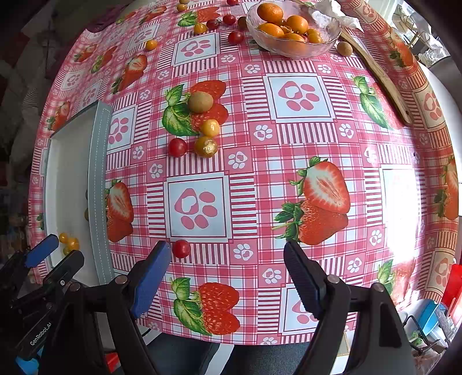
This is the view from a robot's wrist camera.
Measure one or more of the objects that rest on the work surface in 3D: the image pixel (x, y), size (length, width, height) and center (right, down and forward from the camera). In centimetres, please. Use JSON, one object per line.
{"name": "red cherry tomato", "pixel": [177, 147], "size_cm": [2.0, 2.0, 1.6], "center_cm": [-5.6, -4.3, 18.7]}

